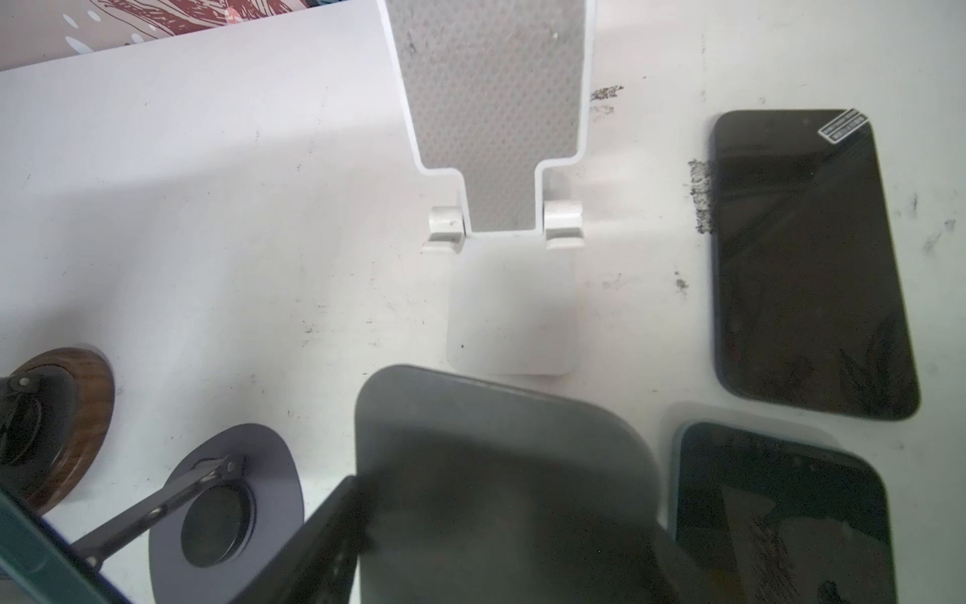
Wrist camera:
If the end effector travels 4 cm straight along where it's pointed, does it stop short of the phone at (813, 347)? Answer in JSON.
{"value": true}
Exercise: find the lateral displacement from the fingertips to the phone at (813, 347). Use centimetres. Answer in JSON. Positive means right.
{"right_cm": 14.6}
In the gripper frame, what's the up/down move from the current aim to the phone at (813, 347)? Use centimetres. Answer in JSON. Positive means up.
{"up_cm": 0.3}
